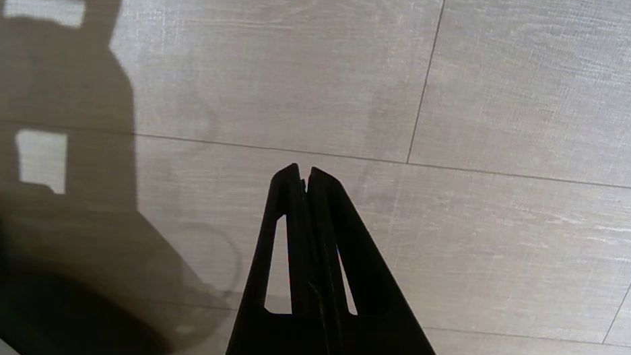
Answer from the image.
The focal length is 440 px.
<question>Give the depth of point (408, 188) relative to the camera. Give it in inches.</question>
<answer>Its depth is about 18.2 in.</answer>
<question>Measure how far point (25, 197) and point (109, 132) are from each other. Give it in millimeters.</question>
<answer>~122 mm</answer>
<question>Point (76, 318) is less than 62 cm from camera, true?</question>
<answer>Yes.</answer>
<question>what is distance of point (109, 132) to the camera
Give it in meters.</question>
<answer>0.415 m.</answer>
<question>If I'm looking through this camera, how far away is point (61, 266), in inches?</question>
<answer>About 18.0 in from the camera.</answer>
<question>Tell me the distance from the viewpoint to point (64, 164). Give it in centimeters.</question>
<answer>42.1 cm from the camera.</answer>
